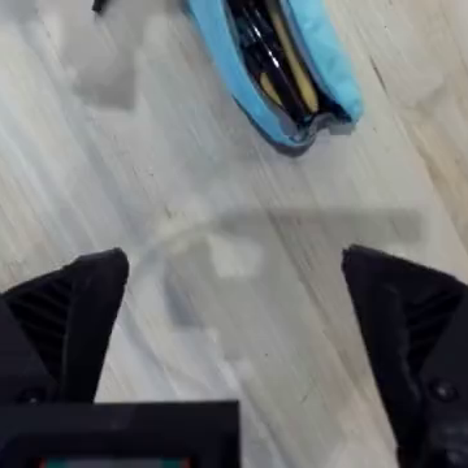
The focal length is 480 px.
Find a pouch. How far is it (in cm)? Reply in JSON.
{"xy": [247, 26], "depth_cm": 35.8}
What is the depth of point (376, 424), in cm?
42.1
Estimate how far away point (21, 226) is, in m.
0.417
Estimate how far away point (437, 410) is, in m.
0.100
